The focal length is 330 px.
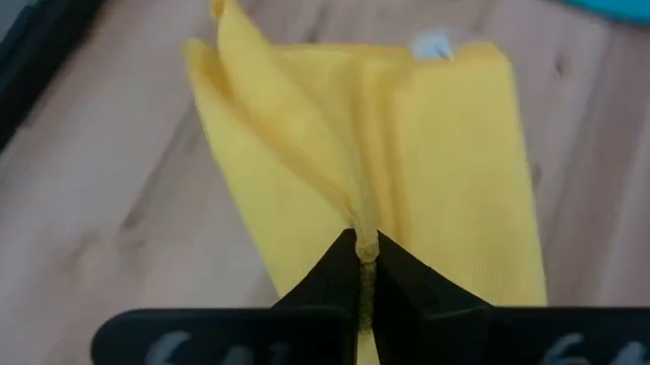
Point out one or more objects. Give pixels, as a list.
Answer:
- yellow towel [361, 225]

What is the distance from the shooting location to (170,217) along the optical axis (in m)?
0.192

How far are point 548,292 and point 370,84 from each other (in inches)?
5.96

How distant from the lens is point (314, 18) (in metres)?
0.221

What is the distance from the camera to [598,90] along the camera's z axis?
0.669 feet

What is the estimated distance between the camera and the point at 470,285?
161 mm

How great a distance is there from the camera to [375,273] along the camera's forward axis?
3.25 inches

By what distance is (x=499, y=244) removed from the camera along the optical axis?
0.543ft

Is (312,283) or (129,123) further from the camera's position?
(129,123)

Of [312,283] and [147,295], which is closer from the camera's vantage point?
[312,283]

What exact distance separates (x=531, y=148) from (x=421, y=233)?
94mm

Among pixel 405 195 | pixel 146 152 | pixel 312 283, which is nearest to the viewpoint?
pixel 312 283

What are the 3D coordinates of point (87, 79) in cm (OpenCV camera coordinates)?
(-15.8, -7.0, 21.4)

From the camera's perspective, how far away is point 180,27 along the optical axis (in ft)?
0.727

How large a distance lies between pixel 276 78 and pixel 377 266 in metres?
0.115

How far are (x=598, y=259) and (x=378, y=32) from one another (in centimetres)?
18.8

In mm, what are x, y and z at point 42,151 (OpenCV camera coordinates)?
(-179, -21, 204)

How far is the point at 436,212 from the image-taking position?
0.167 metres
